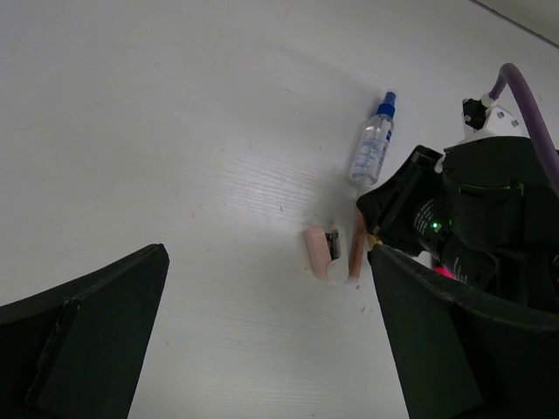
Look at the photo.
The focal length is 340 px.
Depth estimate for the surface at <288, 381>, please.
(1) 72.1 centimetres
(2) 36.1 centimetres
(2)

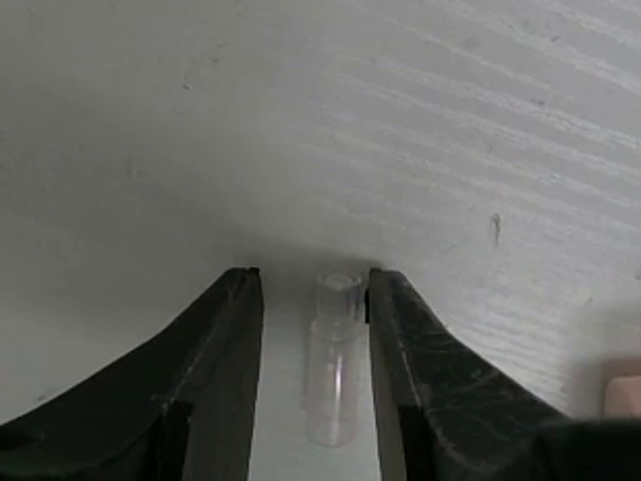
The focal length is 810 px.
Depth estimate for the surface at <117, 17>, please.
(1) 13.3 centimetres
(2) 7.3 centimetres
(1)

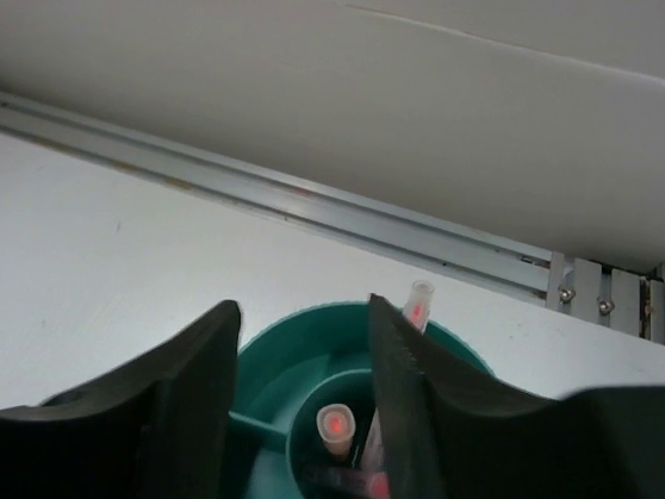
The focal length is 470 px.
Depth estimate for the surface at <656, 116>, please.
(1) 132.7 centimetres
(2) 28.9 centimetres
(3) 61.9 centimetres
(2)

